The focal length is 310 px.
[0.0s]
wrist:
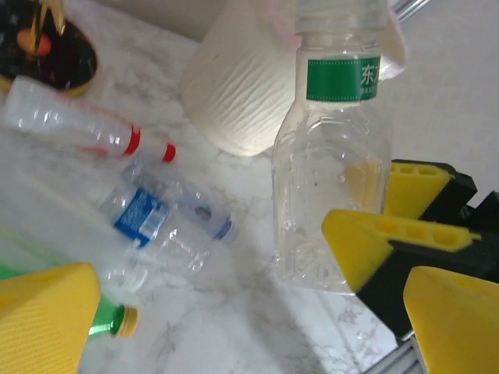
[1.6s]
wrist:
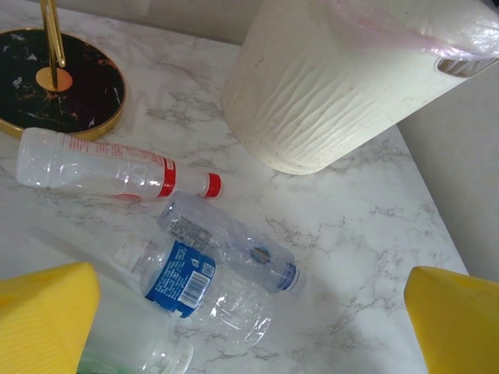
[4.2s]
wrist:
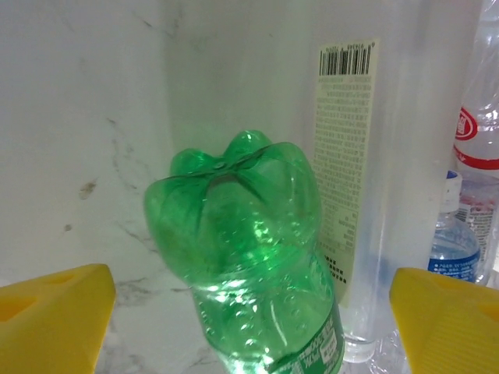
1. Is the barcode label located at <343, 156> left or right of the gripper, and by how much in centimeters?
right by 4.1cm
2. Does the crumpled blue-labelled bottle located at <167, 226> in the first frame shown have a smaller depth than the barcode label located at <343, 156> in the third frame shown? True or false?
false
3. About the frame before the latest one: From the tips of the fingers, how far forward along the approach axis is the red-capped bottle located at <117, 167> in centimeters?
about 20.0cm
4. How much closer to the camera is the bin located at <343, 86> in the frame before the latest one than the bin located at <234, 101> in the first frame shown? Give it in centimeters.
15.8cm
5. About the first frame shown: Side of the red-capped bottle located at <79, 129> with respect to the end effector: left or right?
left
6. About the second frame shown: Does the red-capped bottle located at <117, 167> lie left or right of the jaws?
left
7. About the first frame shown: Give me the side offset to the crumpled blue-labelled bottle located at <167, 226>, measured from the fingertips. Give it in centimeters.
left by 10.2cm
